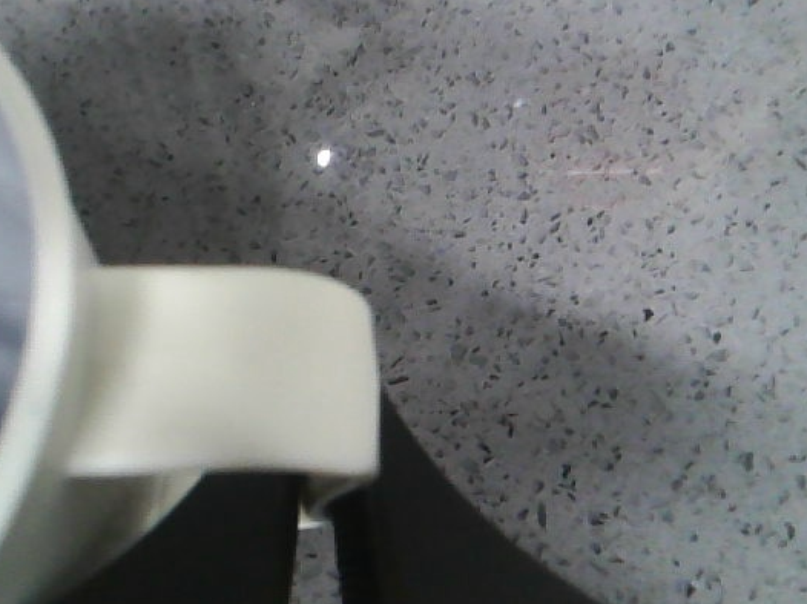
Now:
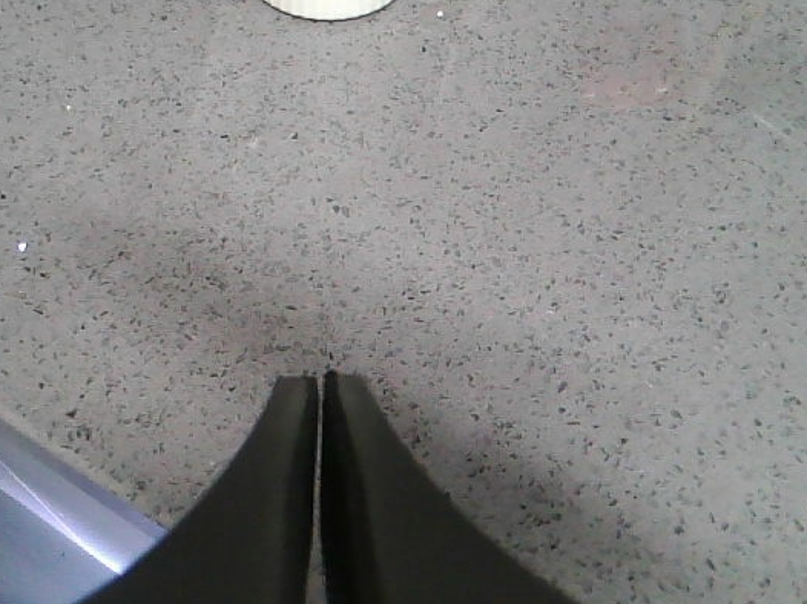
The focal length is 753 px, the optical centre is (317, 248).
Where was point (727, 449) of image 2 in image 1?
out of view
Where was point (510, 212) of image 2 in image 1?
out of view
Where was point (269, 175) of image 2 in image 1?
out of view
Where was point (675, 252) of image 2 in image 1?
out of view
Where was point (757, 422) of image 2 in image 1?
out of view
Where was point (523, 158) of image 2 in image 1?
out of view
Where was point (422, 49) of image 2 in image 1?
out of view
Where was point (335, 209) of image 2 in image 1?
out of view
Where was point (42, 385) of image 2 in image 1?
out of view
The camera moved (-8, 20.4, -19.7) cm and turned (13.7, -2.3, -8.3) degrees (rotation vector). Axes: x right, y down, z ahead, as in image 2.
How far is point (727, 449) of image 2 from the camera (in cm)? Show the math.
In image 1: out of view, so can't triangulate
Depth ≈ 21.5 cm
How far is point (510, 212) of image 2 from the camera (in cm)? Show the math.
In image 1: out of view, so can't triangulate
Depth ≈ 26.4 cm
